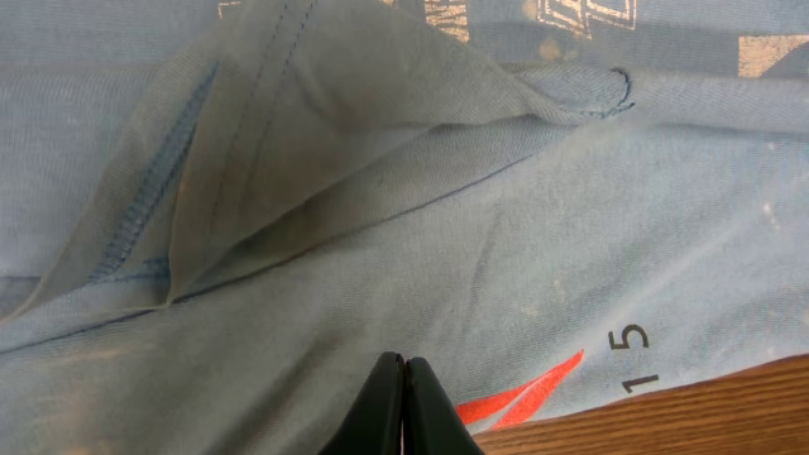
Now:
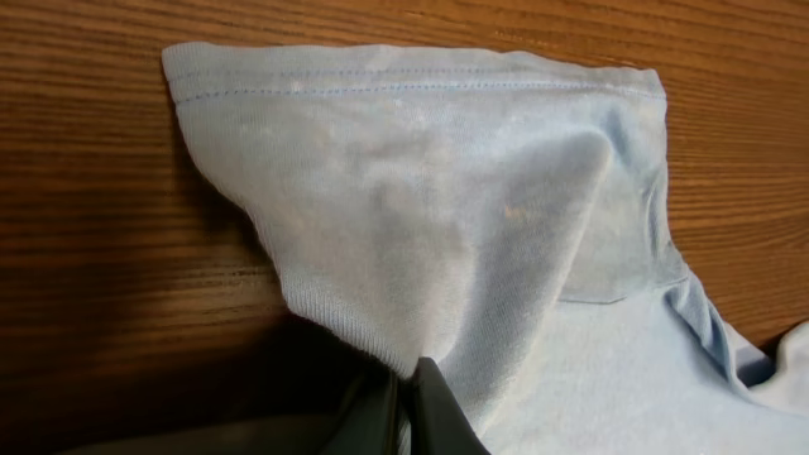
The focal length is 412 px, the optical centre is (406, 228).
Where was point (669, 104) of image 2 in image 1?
out of view
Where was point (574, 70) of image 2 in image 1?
out of view
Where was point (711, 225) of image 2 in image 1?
out of view
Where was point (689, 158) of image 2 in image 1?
out of view
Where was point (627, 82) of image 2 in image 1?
out of view
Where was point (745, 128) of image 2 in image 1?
out of view
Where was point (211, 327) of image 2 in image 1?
out of view
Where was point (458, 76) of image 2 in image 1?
out of view
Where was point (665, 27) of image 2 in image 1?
out of view
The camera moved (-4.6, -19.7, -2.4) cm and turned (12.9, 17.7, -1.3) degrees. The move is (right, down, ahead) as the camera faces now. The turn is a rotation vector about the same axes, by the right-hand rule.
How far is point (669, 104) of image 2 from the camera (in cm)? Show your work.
In image 1: out of view, so can't triangulate
Depth ~ 20.3 cm
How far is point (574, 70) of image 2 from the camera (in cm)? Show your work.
In image 1: out of view, so can't triangulate
Depth ~ 16.6 cm
